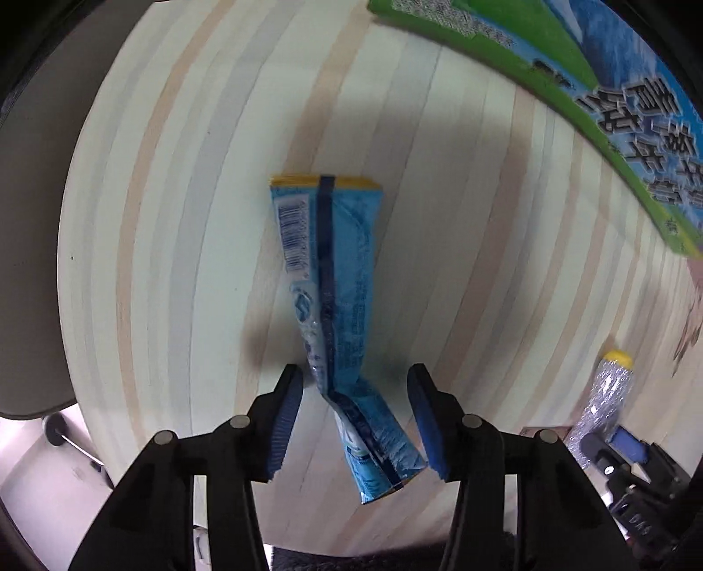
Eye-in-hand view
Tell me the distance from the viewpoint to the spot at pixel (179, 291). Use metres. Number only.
0.091
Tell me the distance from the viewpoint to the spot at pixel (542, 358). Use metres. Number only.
0.110
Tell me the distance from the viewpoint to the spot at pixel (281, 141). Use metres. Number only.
0.079
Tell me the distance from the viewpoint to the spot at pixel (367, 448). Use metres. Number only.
0.094
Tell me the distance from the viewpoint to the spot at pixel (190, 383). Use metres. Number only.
0.103
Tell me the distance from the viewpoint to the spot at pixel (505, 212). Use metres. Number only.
0.089
